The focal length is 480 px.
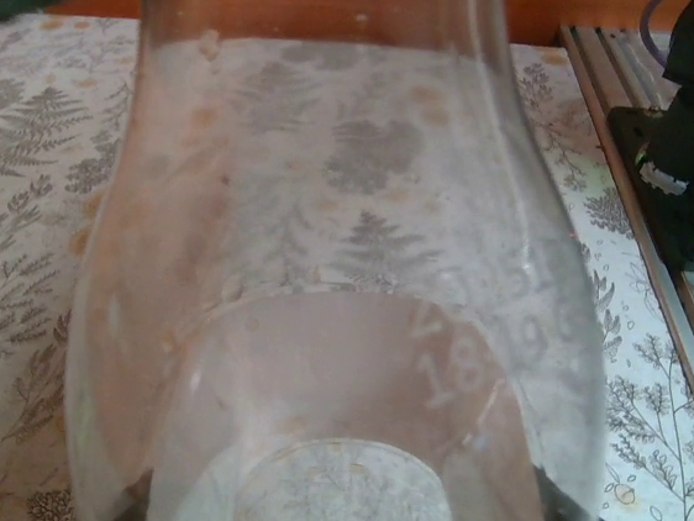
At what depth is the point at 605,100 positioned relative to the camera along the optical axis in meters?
0.48

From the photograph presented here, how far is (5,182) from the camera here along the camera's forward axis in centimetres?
37.9

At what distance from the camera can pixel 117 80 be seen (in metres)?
0.50

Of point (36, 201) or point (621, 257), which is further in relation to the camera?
point (36, 201)

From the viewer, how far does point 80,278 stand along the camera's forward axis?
30.9cm

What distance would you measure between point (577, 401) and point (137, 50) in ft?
1.83

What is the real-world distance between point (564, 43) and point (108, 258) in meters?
0.56

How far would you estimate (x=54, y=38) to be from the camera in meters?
0.57

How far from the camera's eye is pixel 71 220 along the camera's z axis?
0.35 metres

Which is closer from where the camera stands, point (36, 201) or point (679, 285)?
point (679, 285)

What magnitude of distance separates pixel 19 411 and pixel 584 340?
30.5cm

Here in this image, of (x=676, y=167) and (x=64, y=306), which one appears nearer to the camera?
(x=64, y=306)

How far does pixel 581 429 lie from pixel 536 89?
37.7cm

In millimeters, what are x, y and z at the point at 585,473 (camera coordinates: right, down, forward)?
(113, 101, 227)

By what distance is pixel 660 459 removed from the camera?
9.29 inches

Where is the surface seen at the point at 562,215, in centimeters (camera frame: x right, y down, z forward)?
(16.1, -3.4, 36.5)

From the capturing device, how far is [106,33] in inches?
23.00
